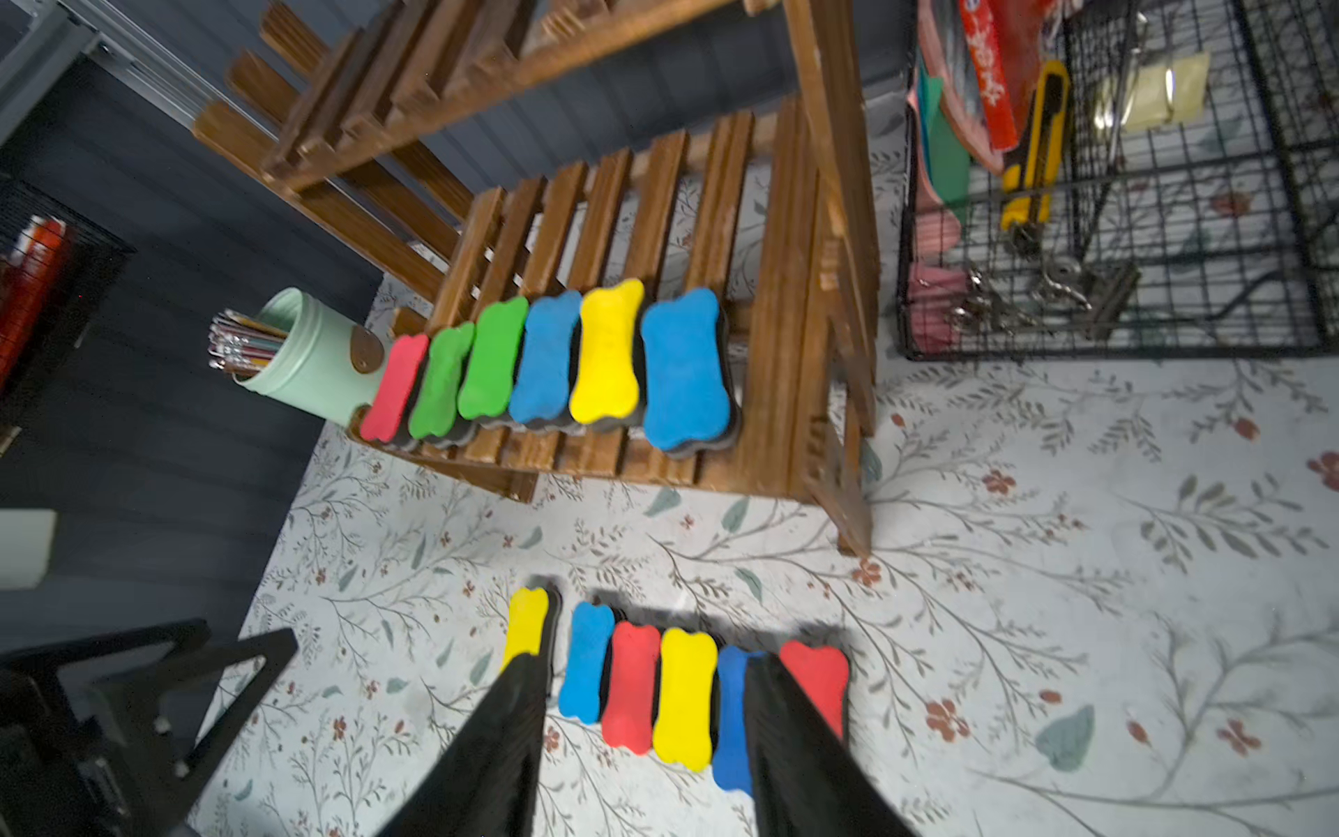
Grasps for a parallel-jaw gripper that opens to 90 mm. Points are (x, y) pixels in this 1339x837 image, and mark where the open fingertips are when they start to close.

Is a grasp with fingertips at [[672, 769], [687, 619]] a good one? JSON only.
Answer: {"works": true}

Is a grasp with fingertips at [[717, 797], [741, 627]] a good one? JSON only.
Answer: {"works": false, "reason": "off_balance"}

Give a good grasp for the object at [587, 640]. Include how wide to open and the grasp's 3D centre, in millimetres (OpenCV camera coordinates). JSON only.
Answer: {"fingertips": [[645, 769], [667, 612]], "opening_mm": 90, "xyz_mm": [6, 177, 322]}

